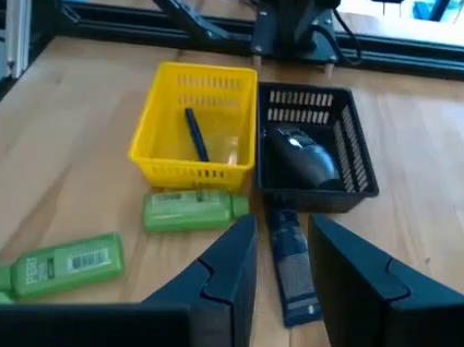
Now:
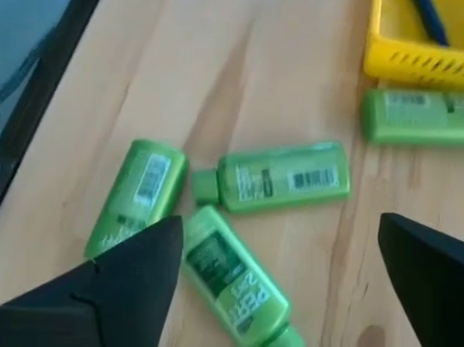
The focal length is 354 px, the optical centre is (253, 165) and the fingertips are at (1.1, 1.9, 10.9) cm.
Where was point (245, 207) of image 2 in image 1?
[32, 290]
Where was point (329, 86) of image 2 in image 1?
[127, 197]
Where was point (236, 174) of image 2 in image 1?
[26, 264]
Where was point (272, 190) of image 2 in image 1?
[54, 272]
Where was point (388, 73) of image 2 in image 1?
[161, 182]
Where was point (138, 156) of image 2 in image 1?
out of view
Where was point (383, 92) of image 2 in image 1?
[153, 194]
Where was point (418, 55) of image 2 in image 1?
[168, 166]
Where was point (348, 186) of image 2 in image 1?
[119, 262]
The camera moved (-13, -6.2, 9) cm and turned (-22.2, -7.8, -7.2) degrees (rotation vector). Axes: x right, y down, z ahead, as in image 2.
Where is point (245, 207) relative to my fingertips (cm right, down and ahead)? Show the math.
Same point in image 1: (32, 290)
Lens distortion: small
Corrected for the turn = (32, 290) rotated by (22.2, 7.8, 7.2) degrees = (98, 122)
Parallax in x = 98 - 245 = -147 px
Pixels from centre = 98 - 253 = -155 px
Depth = (focal length × move right - pixels from centre × move ahead) / parallax = (354 × (-13) - (-155) × 9) / (-147) = (-4602 - (-1395)) / (-147) = -3207 / (-147) = 21.8 cm
Right of the camera = (x - centre x) × depth / focal length = (245 - 253) × 21.8 / 354 = -0.5 cm
Down from the camera = (y - centre y) × depth / focal length = (207 - 165) × 21.8 / 354 = 2.6 cm
Offset = (right, down, depth) - fingertips = (-0.5, 2.6, 21.8) - (1.1, 1.9, 10.9) = (-1.6, 0.7, 10.9) cm
If I closed now, would that point be between the fingertips? no
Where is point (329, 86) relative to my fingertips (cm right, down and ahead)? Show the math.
Same point in image 1: (127, 197)
Lens distortion: small
Corrected for the turn = (127, 197) rotated by (22.2, 7.8, 7.2) degrees = (181, 45)
Parallax in x = 181 - 329 = -148 px
Pixels from centre = 181 - 253 = -72 px
Depth = (focal length × move right - pixels from centre × move ahead) / parallax = (354 × (-13) - (-72) × 9) / (-148) = (-4602 - (-648)) / (-148) = -3954 / (-148) = 26.7 cm
Right of the camera = (x - centre x) × depth / focal length = (329 - 253) × 26.7 / 354 = 5.7 cm
Down from the camera = (y - centre y) × depth / focal length = (86 - 165) × 26.7 / 354 = -6.0 cm
Offset = (right, down, depth) - fingertips = (5.7, -6.0, 26.7) - (1.1, 1.9, 10.9) = (4.6, -7.9, 15.8) cm
If I closed now, would that point be between the fingertips? no
